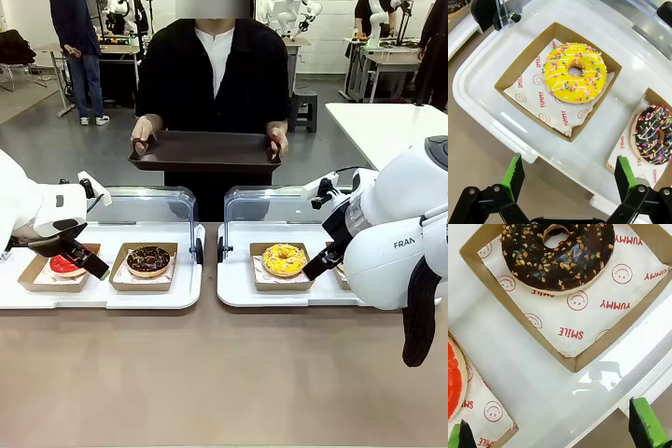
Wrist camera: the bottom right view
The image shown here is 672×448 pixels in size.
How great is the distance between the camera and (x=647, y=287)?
9.63 inches

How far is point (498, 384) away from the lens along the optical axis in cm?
23.4

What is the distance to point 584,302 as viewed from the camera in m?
0.24

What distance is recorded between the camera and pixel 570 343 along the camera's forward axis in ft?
0.78

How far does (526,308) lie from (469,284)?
5.5cm

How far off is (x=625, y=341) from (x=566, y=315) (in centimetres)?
5.3

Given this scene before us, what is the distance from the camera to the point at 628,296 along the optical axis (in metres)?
0.24

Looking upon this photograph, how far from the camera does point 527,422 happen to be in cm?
23.1

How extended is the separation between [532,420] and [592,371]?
0.06 m

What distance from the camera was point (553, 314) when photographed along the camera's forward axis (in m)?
0.24

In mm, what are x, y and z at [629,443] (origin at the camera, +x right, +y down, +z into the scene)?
(62, 92, 238)

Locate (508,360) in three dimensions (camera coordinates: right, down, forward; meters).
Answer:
(-0.042, 0.021, 0.237)

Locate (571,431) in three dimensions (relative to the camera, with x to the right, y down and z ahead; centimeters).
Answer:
(1.1, 7.8, 23.1)

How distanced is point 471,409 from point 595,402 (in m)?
0.10

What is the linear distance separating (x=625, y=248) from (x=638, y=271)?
0.078ft

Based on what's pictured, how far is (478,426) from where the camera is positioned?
0.23 meters

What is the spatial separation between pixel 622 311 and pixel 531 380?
3.74 inches

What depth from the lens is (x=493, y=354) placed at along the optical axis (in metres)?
0.24
